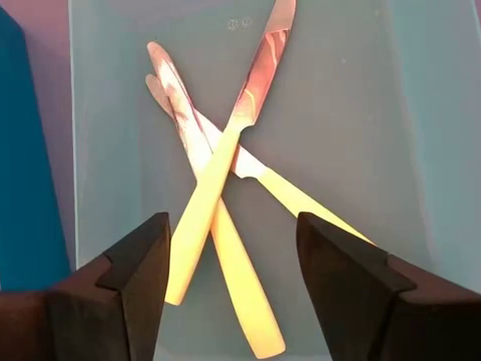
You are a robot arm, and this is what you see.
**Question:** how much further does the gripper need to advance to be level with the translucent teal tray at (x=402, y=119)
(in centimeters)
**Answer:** ~9.8 centimeters

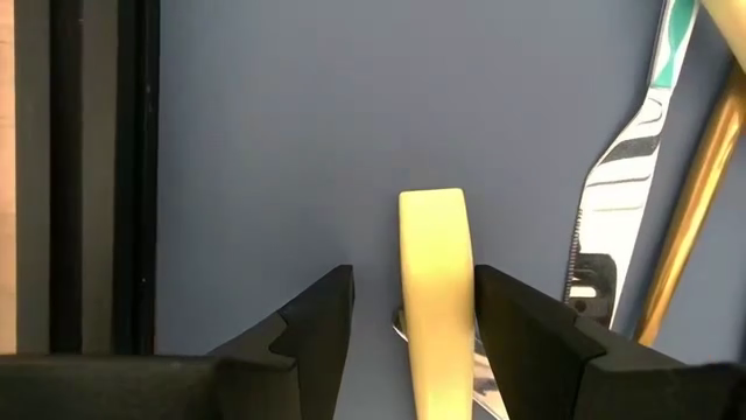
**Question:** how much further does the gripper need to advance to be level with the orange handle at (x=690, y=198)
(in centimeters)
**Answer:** ~1.5 centimeters

